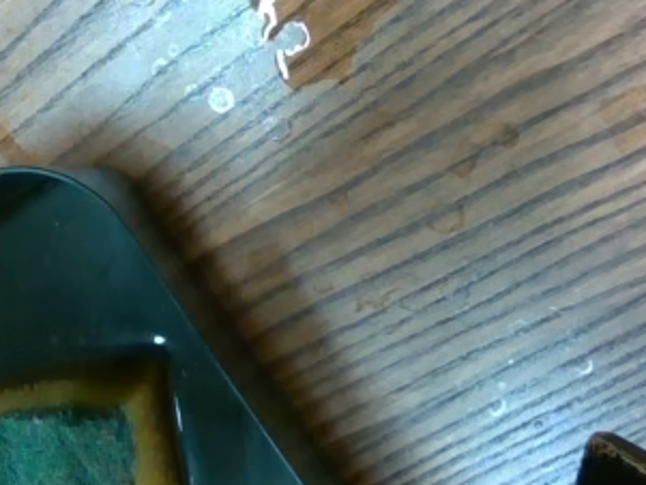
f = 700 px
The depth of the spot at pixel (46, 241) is 18.3 cm.
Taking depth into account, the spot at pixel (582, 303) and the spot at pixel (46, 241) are 14.4 cm apart.
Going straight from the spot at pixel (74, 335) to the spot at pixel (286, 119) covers 8.5 cm.
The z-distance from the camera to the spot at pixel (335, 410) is 20.2 cm.
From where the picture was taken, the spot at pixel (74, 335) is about 19.1 cm away.
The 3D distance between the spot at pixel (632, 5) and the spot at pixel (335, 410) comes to 12.8 cm.
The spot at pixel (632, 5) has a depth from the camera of 17.0 cm.
